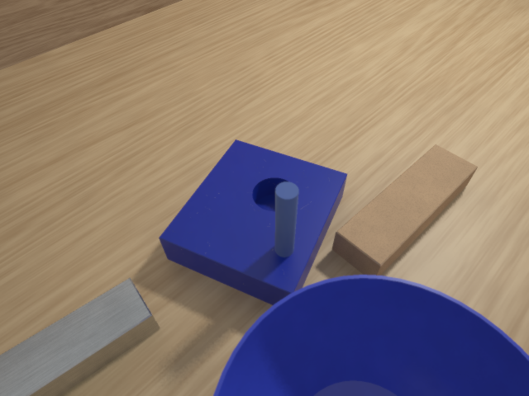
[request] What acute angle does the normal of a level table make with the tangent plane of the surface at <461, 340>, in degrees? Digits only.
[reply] 19
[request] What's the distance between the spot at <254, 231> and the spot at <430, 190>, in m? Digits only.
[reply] 0.14
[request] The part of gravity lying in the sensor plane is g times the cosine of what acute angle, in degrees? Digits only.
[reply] 50
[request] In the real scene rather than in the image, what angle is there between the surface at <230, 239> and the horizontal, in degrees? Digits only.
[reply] 0
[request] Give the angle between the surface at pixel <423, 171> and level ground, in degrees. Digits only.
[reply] 0
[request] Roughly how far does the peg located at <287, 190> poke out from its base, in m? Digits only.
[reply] 0.06
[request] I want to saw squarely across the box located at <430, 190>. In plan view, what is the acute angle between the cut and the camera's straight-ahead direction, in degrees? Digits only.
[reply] 43
